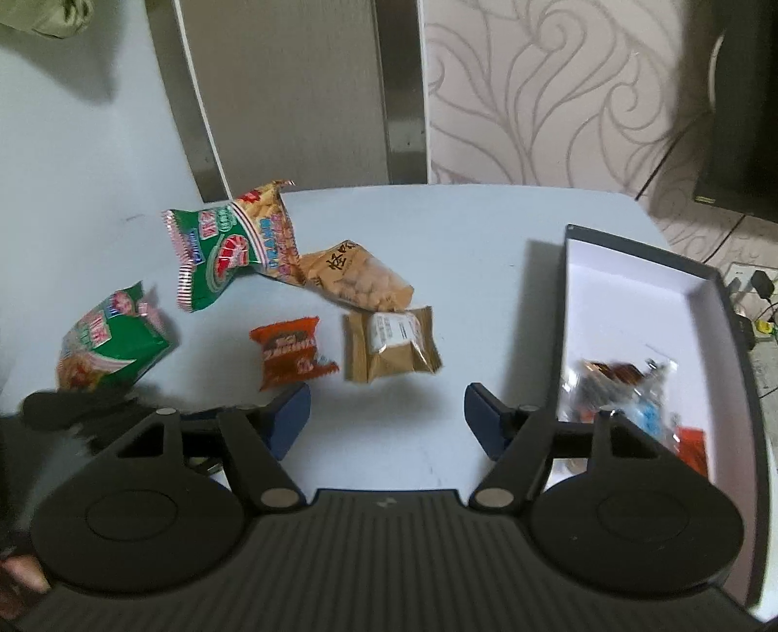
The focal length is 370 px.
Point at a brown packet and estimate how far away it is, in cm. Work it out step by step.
Location: (384, 343)
Edge pixels: (389, 313), (394, 374)
Apparent size = √((394 − 389)² + (374 − 313)²) = 61 px
Actual size ≈ 4.2 cm
Distance from the camera = focal length × actual size ÷ apparent size = 370 × 4.2 ÷ 61 = 25.5 cm
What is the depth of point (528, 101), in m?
0.451
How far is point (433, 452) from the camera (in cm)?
21.0
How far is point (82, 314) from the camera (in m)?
0.332
